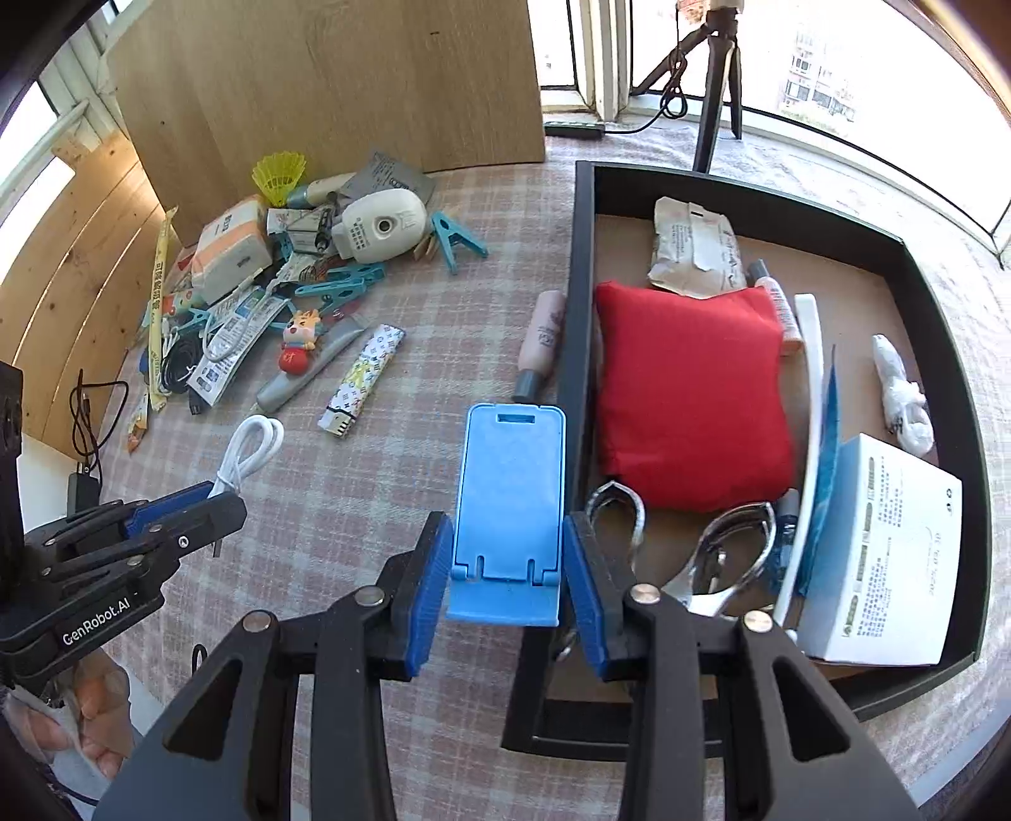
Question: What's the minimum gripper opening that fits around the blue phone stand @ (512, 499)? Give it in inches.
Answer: Approx. 1.3 inches

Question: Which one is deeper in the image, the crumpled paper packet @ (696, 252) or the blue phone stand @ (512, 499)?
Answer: The crumpled paper packet

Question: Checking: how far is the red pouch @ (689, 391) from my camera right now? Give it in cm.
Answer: Approx. 15.6 centimetres

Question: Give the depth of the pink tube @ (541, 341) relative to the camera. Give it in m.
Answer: Approx. 0.202 metres

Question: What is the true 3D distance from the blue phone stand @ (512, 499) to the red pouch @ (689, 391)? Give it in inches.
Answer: Approx. 3.7 inches

